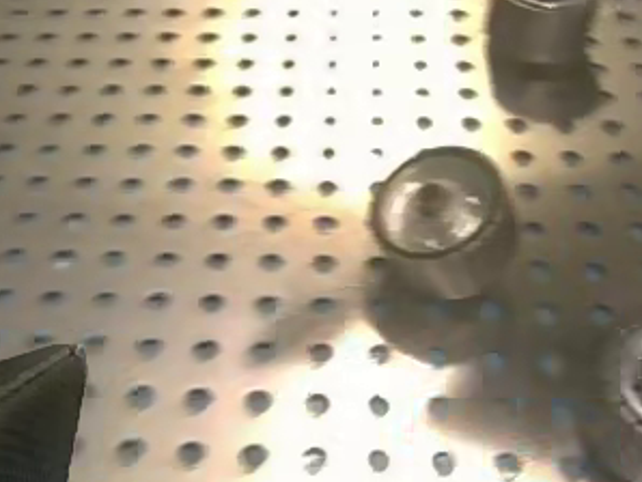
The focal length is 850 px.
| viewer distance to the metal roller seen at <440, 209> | 217 mm. |
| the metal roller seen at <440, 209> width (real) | 34 mm. |
